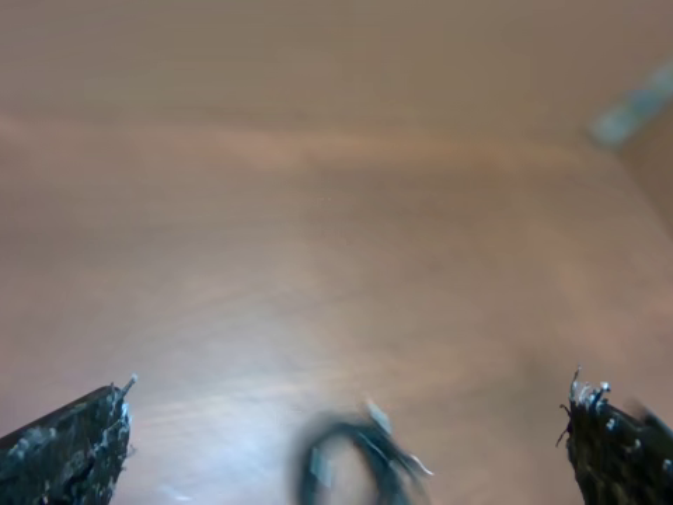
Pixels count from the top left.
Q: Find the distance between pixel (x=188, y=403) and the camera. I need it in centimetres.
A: Close to 44.7 cm.
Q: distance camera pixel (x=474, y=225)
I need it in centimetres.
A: That's 71.9 cm.
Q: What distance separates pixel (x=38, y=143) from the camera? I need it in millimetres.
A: Roughly 538 mm.
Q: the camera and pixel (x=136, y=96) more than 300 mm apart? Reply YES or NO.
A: YES
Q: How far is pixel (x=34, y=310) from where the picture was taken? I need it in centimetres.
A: Maybe 44.5 cm.
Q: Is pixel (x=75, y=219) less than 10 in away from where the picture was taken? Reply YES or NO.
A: NO
